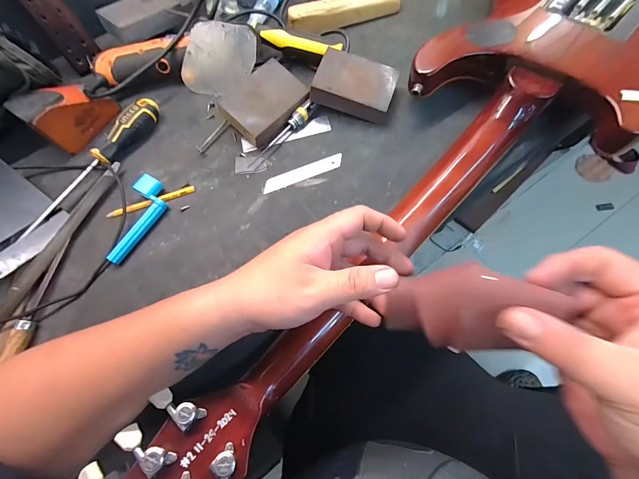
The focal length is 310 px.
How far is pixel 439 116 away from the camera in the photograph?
0.400 meters

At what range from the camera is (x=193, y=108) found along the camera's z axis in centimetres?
44.0

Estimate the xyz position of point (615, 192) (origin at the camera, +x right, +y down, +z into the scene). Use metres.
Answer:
(1.098, -0.174, 1.141)

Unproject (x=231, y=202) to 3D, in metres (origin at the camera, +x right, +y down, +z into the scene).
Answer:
(-0.110, -0.045, 0.383)

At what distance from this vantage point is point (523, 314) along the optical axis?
17.8 cm

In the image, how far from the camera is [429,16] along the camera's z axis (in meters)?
0.481

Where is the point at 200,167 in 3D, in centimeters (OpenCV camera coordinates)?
(-15.8, -9.6, 40.9)

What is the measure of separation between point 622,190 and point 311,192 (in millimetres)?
1378

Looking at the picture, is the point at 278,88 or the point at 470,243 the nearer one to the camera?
the point at 278,88

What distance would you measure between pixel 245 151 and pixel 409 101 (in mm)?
228

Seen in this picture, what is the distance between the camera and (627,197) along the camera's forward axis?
1140 millimetres

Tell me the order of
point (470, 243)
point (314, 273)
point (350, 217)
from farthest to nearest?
1. point (470, 243)
2. point (350, 217)
3. point (314, 273)

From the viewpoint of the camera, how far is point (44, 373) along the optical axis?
22.7cm

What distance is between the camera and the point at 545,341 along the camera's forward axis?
171 millimetres

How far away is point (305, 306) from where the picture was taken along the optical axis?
21.7 centimetres

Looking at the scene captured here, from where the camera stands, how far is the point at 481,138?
0.362m

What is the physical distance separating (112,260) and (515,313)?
1.283 feet

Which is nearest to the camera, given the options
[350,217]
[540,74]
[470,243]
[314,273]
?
[314,273]

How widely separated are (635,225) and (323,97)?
137.6cm

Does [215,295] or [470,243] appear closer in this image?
[215,295]

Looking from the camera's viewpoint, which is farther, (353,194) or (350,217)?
(353,194)

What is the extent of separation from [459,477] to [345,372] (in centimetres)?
23.7

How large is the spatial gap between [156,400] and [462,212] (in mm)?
1085
